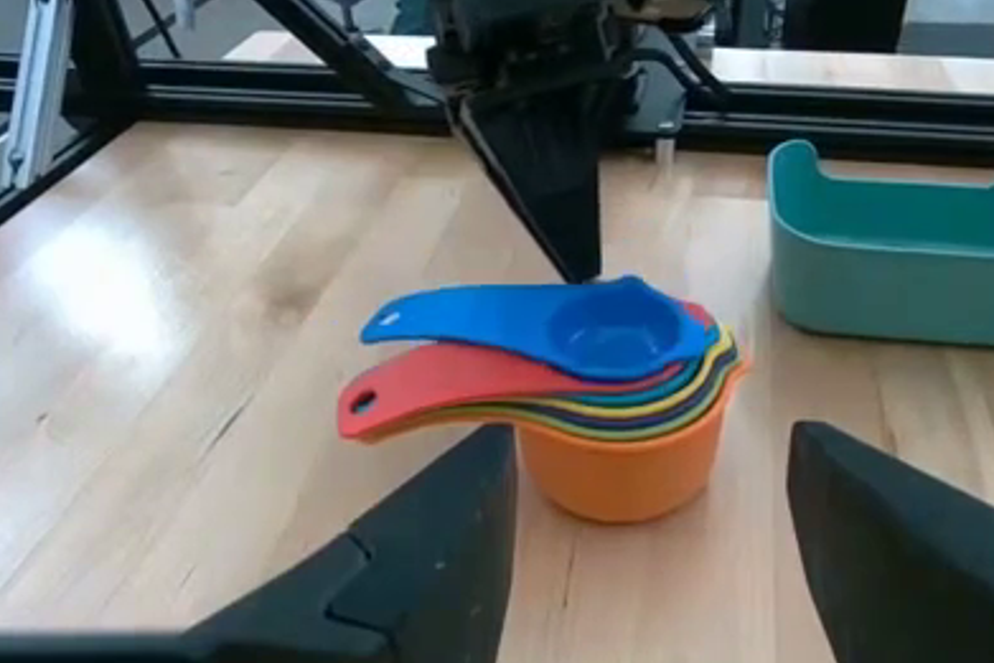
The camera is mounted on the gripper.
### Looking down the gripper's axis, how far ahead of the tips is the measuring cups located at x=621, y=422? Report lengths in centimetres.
15.6 centimetres from the fingertips.

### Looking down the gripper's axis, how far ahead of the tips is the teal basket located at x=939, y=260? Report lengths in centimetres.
24.9 centimetres from the fingertips.

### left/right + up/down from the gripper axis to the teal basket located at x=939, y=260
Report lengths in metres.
The gripper should go 0.146 metres right and 0.041 metres down.

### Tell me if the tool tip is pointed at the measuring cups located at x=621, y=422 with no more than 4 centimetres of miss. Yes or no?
No

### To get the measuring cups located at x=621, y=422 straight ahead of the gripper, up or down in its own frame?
It's down.

